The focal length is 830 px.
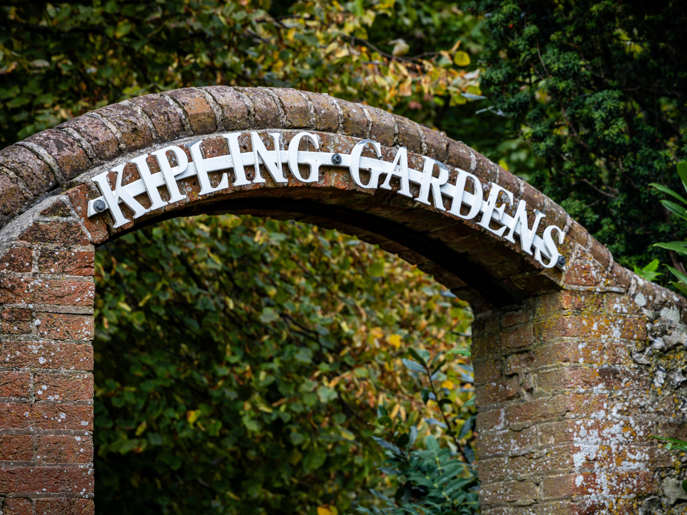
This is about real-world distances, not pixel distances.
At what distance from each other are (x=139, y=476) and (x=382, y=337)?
2.21 m

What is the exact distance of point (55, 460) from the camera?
96.8 inches

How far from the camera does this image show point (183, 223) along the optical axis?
544 centimetres

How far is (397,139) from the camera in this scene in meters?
3.22

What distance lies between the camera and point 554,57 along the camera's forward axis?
4658mm

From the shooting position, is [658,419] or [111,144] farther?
[658,419]

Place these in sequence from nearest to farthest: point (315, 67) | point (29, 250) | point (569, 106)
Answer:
point (29, 250) < point (569, 106) < point (315, 67)

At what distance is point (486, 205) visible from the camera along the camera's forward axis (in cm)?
328

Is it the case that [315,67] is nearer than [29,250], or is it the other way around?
[29,250]

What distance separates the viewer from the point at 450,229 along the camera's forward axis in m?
3.34

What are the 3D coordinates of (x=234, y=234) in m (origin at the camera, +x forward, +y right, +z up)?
(5.75, -0.75, 0.16)

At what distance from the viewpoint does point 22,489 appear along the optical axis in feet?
7.93

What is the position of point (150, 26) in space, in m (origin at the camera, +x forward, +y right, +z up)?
(5.42, -1.25, 1.49)

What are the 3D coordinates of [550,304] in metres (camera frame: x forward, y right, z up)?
(3.46, 0.87, -0.20)

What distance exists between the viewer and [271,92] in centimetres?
307

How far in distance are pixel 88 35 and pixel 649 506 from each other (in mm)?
4738

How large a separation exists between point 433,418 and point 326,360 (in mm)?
1495

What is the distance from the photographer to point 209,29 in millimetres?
5286

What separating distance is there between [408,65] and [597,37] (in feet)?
5.99

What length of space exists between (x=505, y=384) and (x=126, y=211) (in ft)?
5.98

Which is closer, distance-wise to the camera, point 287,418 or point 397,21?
point 287,418

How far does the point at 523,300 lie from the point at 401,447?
1228 mm

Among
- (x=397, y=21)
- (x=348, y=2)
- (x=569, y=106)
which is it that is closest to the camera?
(x=569, y=106)
